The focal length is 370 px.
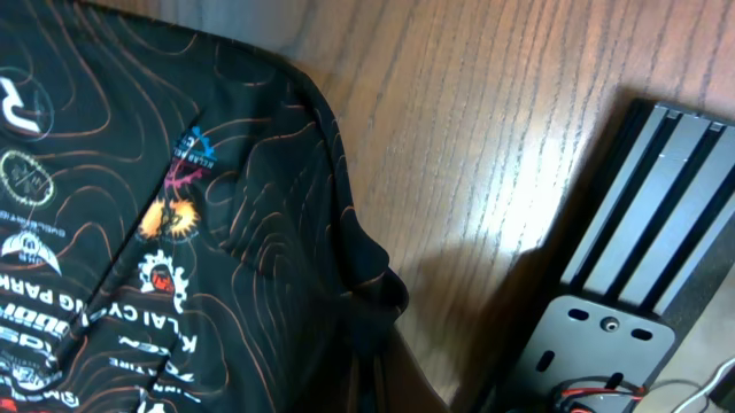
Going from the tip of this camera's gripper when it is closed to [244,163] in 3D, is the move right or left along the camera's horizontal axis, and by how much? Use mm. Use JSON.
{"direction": "left", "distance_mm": 71}

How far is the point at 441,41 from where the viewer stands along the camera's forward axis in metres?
0.189

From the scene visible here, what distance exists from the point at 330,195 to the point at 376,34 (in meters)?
0.090

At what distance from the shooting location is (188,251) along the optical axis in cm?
24.6

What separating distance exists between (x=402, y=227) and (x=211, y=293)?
0.138 m

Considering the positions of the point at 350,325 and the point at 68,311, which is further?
the point at 68,311

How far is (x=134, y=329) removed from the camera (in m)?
0.277

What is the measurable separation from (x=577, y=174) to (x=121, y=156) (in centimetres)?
27.1

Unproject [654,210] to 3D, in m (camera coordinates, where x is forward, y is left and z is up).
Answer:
(0.185, -0.145, -0.003)

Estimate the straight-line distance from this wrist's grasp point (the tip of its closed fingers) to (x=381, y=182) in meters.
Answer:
0.133

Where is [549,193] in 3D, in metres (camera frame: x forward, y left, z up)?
(0.208, -0.104, 0.006)

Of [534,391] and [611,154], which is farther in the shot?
[534,391]

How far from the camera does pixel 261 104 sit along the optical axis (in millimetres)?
207

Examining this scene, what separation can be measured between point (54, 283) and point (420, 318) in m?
0.271

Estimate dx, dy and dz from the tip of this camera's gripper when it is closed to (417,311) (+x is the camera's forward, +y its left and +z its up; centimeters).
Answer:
(15.0, -3.5, -3.5)

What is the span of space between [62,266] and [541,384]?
33.4cm

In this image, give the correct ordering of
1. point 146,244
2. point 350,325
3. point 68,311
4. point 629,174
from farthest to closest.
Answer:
point 68,311, point 146,244, point 629,174, point 350,325

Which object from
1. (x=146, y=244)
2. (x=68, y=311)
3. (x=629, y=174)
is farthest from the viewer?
(x=68, y=311)

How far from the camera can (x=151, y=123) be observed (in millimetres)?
221

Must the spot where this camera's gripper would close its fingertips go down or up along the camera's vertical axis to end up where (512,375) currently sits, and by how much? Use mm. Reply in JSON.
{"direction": "down", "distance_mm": 68}

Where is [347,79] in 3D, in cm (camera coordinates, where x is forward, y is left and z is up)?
(20.2, 0.9, 6.8)

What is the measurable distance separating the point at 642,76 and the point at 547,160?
2.29 inches

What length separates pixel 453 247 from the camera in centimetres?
22.7

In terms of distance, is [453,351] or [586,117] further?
[453,351]

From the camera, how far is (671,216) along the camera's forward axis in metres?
0.185

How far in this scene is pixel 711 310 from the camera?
0.213 metres

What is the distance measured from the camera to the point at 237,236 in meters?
0.237
